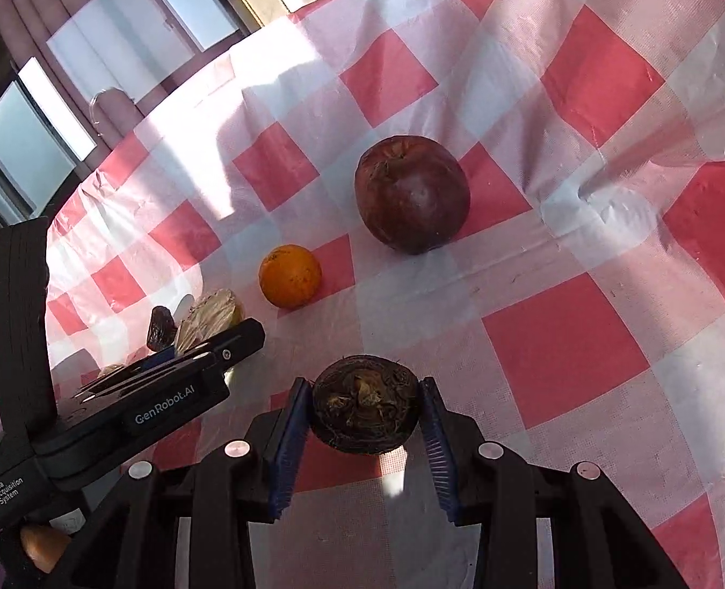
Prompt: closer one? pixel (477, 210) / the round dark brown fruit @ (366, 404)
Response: The round dark brown fruit @ (366, 404) sits closer.

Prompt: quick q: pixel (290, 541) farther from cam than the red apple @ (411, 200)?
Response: no

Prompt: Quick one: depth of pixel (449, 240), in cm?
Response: It's 18.0cm away.

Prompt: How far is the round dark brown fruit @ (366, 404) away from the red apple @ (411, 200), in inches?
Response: Around 3.7in, point to point.

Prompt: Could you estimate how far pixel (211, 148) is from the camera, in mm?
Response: That's 228mm.

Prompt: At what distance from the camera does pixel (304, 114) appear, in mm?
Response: That's 214mm.

